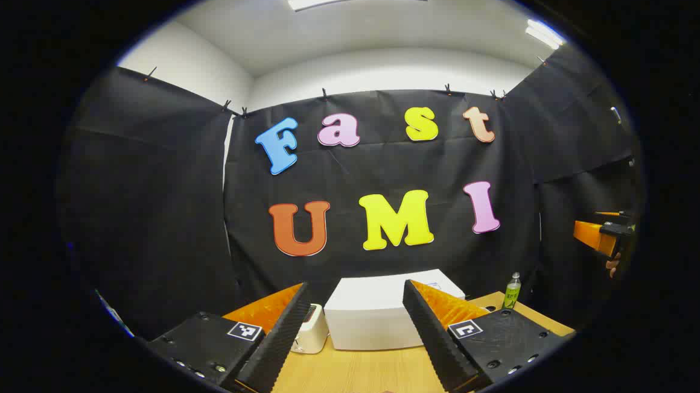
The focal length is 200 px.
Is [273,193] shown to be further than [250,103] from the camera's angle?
No

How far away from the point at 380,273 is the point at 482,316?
81.5 cm

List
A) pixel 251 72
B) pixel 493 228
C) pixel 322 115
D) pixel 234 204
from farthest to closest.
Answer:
pixel 251 72 → pixel 322 115 → pixel 234 204 → pixel 493 228

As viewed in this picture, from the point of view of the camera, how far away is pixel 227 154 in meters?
0.91

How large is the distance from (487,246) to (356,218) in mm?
674

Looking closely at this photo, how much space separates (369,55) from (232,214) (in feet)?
6.40

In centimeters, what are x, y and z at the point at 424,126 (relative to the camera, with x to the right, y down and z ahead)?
(39.2, -42.6, 91.5)

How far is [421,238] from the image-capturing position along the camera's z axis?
0.81m

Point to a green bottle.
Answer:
(512, 292)

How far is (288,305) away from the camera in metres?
0.10

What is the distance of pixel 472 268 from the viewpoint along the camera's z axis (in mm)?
740

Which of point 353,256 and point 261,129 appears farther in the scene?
point 261,129

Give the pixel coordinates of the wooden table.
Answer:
[348, 373]

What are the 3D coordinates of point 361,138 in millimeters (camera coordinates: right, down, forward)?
(55, -334, 943)

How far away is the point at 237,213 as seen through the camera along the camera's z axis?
0.85 m

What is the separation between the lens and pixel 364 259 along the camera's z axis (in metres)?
0.82

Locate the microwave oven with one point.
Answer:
(378, 313)

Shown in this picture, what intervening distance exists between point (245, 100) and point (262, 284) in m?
1.77

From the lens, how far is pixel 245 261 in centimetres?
82.0

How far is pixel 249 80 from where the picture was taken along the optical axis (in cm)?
147.1
